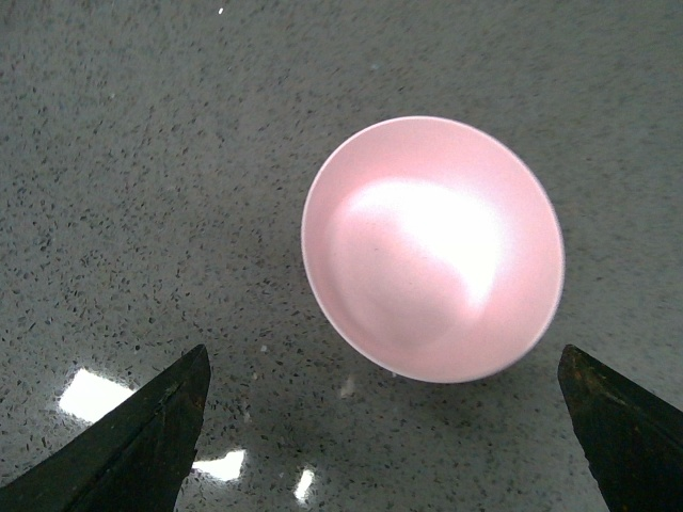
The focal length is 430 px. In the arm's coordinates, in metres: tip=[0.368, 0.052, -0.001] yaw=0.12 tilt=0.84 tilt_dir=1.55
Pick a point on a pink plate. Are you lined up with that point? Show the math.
Pink plate: at (432, 248)
Spot straight below the gripper: (320, 374)
Error right in the picture ≈ 0.057 m
Error up in the picture ≈ 0.066 m
Picture right, in the arm's axes = (cos(yaw), sin(yaw)) = (cos(0.12), sin(0.12)) = (0.993, 0.120)
Picture up, in the arm's axes = (-sin(yaw), cos(yaw)) = (-0.120, 0.993)
Move = error right * picture right + error up * picture up = 0.057 * (0.993, 0.120) + 0.066 * (-0.120, 0.993) = (0.049, 0.072) m
Goal = tip + move = (0.368, 0.052) + (0.049, 0.072) = (0.417, 0.124) m
Length of the move = sqrt(0.049^2 + 0.072^2) = 0.087 m
Lined up (within 0.02 m)? 0.087 >= 0.02, so no
